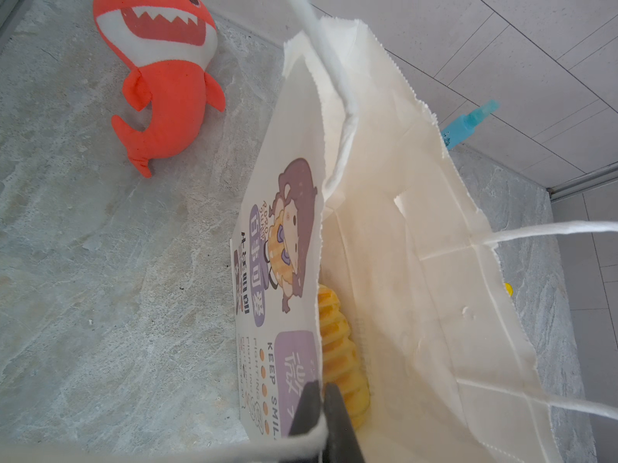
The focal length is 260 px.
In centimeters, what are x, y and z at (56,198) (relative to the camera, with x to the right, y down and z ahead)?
(-27.2, -3.3, 29.0)

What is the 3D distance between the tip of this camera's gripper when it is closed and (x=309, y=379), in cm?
0.7

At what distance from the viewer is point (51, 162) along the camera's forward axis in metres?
0.297

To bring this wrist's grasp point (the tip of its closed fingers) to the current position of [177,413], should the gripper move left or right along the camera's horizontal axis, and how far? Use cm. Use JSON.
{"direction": "left", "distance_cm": 14.4}

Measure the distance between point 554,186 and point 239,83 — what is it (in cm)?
88.6

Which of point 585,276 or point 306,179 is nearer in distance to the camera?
point 306,179

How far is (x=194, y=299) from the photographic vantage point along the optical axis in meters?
0.313

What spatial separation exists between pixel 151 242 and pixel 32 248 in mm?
103

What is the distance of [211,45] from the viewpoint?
1.159 ft

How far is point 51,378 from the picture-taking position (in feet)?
0.815

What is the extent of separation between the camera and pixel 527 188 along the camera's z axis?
704mm

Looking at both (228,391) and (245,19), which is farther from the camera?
(245,19)

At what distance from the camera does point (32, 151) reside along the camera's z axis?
0.965ft

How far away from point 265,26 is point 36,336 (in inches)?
20.41

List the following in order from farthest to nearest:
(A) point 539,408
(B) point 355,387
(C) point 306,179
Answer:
(B) point 355,387
(A) point 539,408
(C) point 306,179

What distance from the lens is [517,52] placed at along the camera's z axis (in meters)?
0.476

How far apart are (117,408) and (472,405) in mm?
322

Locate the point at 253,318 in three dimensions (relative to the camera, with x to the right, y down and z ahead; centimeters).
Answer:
(-4.1, 6.0, 18.9)

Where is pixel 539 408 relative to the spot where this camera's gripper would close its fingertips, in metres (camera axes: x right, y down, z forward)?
(0.125, 0.036, 0.042)

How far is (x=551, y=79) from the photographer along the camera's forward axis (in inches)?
19.77

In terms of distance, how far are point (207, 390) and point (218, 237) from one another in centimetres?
17.0

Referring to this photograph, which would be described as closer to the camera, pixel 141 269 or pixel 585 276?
pixel 141 269

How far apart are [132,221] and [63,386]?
6.46 inches

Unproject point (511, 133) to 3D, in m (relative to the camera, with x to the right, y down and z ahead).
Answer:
(0.494, -0.222, 0.621)

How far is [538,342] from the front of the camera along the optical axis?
0.545 metres

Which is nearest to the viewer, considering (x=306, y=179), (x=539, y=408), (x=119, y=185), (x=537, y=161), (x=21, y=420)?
(x=306, y=179)

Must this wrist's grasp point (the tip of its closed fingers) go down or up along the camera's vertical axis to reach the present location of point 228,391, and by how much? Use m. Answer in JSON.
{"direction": "down", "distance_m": 0.121}
